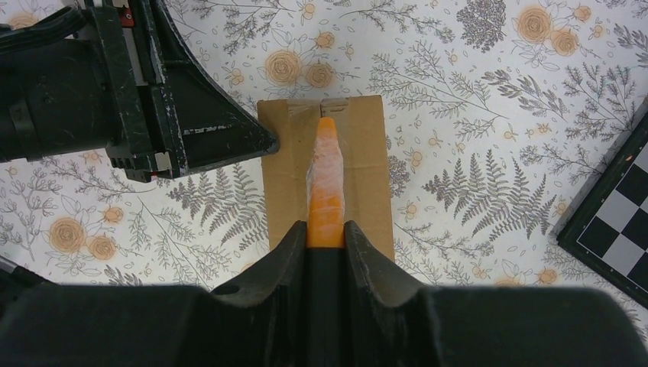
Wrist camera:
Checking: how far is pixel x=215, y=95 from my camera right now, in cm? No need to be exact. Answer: 21
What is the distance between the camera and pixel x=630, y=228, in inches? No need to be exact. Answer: 14
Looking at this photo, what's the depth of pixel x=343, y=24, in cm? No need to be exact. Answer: 36
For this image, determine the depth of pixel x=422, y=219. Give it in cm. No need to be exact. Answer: 38
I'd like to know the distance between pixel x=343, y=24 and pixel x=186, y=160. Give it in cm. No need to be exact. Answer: 26
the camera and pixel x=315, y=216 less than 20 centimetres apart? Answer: Yes.
